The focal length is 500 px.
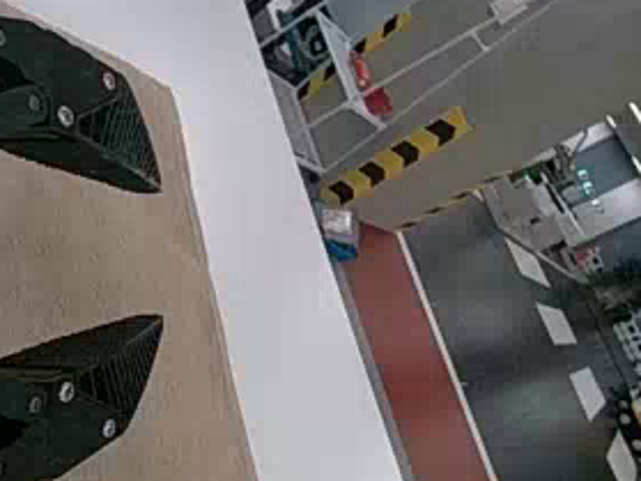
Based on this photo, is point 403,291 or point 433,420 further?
point 403,291

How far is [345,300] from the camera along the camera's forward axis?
7.513ft

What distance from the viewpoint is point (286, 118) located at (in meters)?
2.464

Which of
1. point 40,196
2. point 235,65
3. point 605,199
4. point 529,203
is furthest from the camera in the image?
point 605,199

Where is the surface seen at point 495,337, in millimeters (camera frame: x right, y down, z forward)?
(1444, 798, 4056)

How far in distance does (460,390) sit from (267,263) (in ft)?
9.050

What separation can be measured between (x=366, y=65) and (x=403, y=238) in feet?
3.991

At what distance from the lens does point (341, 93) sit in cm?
257.2

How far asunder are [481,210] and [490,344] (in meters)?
2.595

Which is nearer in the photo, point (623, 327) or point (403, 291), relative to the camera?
point (403, 291)

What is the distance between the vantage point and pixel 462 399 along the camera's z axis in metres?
2.887

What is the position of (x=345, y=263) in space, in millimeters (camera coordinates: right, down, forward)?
(126, 114, 2460)

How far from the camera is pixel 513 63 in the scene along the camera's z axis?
2070 mm

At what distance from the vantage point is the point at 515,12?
2.080 metres

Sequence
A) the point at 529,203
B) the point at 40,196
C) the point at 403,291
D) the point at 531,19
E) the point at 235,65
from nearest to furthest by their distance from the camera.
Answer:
1. the point at 40,196
2. the point at 235,65
3. the point at 531,19
4. the point at 403,291
5. the point at 529,203

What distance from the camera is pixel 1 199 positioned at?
0.289 m

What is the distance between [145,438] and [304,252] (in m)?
0.282

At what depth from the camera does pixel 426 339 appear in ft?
9.355

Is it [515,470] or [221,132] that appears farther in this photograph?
[515,470]

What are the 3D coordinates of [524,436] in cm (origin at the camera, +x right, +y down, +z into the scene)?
(149.2, 142.5, 354.7)

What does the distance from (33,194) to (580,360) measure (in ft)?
26.618

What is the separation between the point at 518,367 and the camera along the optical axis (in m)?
4.213

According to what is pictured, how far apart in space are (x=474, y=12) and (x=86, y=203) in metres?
2.291
